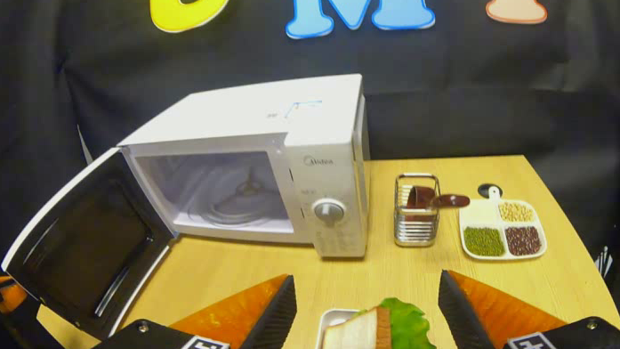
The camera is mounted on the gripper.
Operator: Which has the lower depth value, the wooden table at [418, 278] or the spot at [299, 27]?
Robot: The wooden table at [418, 278]
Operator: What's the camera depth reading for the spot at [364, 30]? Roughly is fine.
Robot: Approx. 56 centimetres
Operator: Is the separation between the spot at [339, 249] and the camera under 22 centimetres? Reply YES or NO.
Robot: NO
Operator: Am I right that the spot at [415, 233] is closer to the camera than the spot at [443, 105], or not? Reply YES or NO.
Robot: YES
